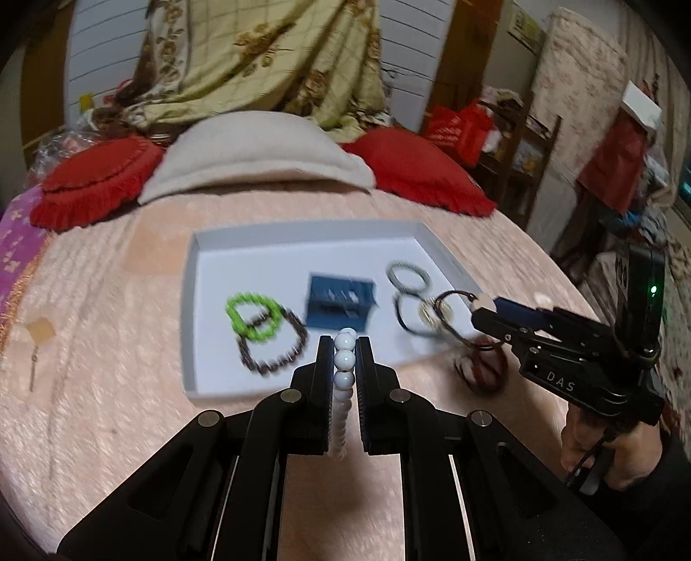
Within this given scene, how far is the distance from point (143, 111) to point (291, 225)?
76.2 cm

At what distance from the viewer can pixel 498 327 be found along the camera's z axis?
17.5 centimetres

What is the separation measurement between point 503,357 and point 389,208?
1.064 ft

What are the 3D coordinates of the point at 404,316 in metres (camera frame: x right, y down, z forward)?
(0.071, 0.038, 0.295)

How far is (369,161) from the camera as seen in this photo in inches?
22.19

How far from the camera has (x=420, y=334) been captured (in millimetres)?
280

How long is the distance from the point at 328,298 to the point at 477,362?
0.608 feet

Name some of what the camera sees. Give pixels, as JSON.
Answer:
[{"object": "green bracelet", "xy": [252, 314]}, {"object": "white bead necklace", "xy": [344, 375]}]

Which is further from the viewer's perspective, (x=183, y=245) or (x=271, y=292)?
(x=183, y=245)

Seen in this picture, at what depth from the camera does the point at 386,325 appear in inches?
11.07

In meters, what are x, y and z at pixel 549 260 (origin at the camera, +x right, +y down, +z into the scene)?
(0.491, -0.054, 0.489)

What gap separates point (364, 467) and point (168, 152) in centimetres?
56.8

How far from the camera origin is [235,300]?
258 mm

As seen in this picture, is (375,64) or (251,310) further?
(375,64)

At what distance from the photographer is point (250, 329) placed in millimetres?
234

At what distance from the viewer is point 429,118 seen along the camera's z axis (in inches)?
46.32

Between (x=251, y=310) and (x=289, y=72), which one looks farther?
(x=289, y=72)

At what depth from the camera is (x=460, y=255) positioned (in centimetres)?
41.7
